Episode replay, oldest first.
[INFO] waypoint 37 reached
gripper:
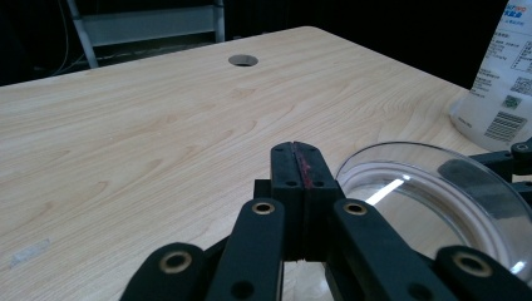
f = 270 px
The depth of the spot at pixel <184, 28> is 154.4 centimeters.
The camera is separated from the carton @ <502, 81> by 28.5 centimeters.
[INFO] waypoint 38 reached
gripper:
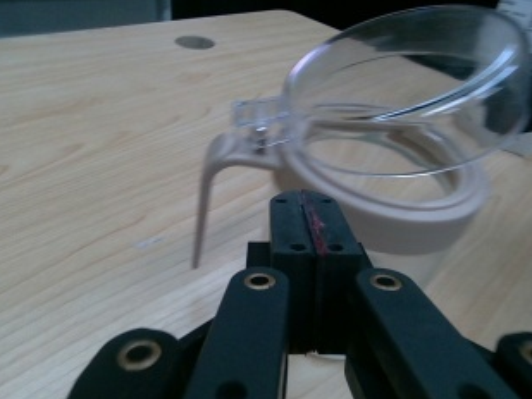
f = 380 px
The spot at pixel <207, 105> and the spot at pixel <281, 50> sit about 19.2 centimeters from each other.
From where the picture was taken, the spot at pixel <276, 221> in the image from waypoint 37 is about 6.7 centimeters away.
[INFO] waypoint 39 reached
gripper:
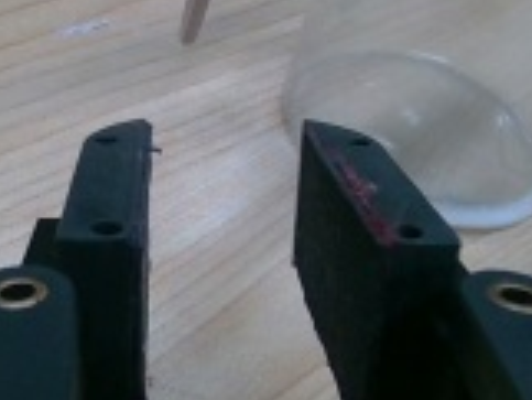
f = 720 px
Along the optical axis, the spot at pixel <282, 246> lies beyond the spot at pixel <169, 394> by 3.3 centimeters.
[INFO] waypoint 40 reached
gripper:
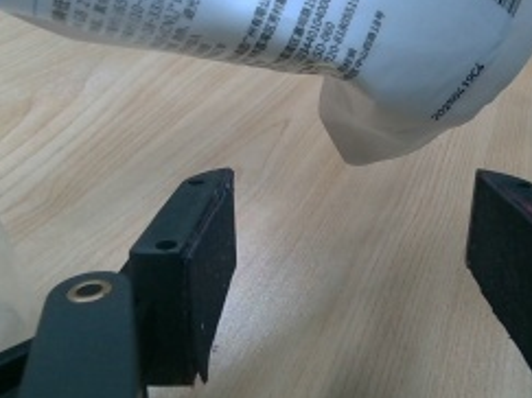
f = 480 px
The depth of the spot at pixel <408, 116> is 11.9 centimeters.
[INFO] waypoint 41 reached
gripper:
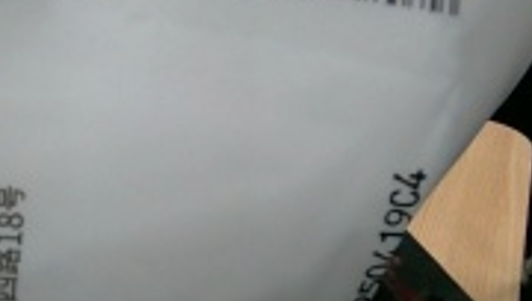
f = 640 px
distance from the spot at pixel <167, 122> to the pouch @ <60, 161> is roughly 1.0 centimeters
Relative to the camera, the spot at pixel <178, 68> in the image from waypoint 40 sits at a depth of 29.6 centimeters.
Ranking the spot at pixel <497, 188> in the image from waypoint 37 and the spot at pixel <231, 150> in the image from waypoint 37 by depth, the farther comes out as the spot at pixel <231, 150> in the image from waypoint 37.
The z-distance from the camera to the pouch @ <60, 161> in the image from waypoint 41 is 5.6 centimeters.
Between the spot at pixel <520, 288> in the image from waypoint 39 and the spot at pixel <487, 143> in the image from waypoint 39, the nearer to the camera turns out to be the spot at pixel <520, 288> in the image from waypoint 39.
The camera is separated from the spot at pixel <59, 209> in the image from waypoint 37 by 21.7 centimeters.
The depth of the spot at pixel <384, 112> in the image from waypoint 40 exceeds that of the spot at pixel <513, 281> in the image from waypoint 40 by 3.4 centimeters.
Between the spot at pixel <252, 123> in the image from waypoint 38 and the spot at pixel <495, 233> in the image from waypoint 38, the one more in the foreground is the spot at pixel <252, 123> in the image from waypoint 38.
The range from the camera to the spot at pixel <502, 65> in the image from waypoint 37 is 28.2 centimeters.
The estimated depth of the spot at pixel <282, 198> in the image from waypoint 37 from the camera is 8.0 centimeters.
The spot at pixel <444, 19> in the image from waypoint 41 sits 6.6 centimeters from the camera.
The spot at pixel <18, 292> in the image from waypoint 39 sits 7.0 centimeters from the camera.
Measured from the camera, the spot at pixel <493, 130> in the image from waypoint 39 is 16.6 centimeters away.
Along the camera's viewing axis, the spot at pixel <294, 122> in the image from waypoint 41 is 6.2 centimeters out.
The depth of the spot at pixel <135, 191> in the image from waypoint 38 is 24.3 centimeters.
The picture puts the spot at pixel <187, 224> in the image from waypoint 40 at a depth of 7.9 centimeters.
